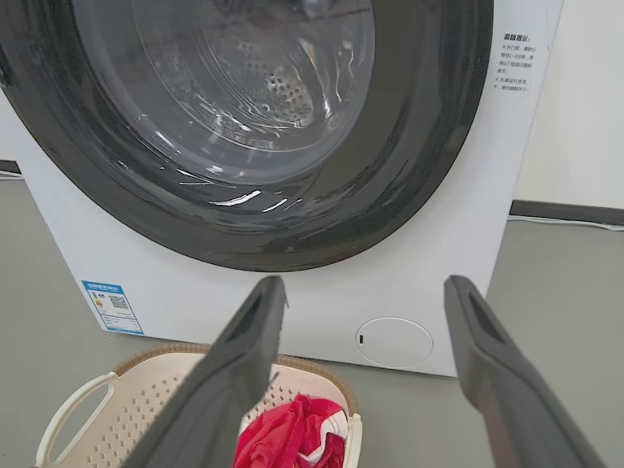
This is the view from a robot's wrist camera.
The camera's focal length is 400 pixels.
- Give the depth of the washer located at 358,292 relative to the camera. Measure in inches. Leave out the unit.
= 20.7
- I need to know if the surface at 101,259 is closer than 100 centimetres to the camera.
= Yes
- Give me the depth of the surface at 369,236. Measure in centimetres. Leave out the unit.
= 42.6
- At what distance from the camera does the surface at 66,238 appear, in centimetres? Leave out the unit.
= 59.9
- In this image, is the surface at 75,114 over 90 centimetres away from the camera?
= No
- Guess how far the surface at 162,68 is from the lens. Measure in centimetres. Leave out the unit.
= 44.6
